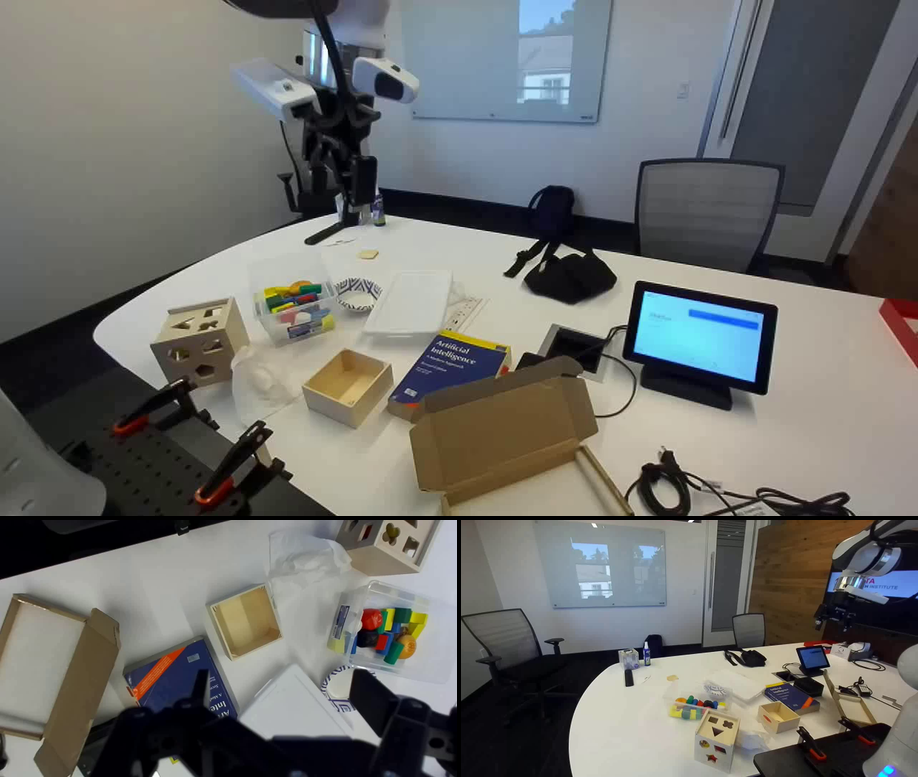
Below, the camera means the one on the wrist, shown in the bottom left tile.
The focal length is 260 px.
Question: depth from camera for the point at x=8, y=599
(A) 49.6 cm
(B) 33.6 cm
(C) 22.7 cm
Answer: A

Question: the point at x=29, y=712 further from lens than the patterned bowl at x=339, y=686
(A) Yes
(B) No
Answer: B

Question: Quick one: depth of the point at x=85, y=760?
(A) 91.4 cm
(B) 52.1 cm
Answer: B

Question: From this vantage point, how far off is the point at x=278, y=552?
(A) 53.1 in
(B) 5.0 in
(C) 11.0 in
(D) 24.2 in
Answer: D

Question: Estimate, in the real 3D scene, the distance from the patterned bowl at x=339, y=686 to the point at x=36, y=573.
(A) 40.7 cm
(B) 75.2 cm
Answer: B

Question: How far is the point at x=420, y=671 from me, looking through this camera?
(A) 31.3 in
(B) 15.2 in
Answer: A

